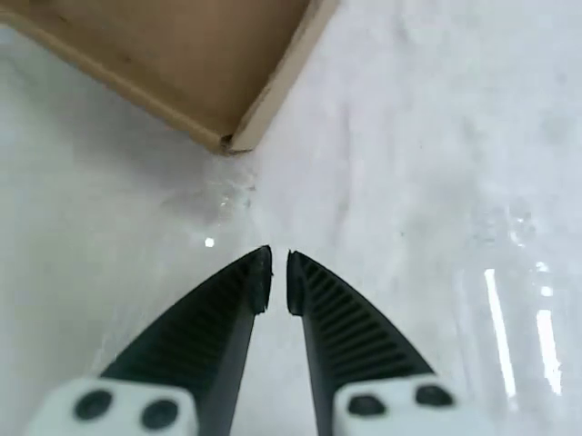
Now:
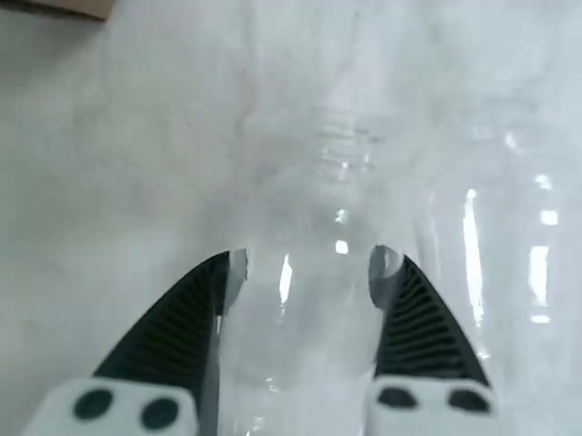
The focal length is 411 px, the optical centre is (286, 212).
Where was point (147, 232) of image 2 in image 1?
hidden
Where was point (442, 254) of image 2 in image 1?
[471, 318]
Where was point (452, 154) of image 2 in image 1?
[474, 245]
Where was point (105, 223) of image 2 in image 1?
hidden
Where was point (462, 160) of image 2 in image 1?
[481, 249]
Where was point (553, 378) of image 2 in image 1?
out of view
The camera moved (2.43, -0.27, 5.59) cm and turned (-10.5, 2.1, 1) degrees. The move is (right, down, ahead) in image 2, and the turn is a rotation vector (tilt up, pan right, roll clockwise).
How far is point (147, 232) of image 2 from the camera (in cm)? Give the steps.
In image 1: hidden, so can't triangulate
Depth: about 14.0 cm
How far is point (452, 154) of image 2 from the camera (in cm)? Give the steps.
In image 1: (474, 245)
Lens distortion: small
Without the rotation = (474, 245) rotated by (10.5, -2.1, -1) degrees = (456, 166)
Parallax in y = 166 - 154 = 12 px
Pixels from centre = 166 - 212 = -46 px
Depth = (focal length * move down - pixels from centre * move ahead) / parallax = (411 * (-0.27) - (-46) * 5.59) / 12 = (-110.97 - (-257.14)) / 12 = 146.17 / 12 = 12.2 cm
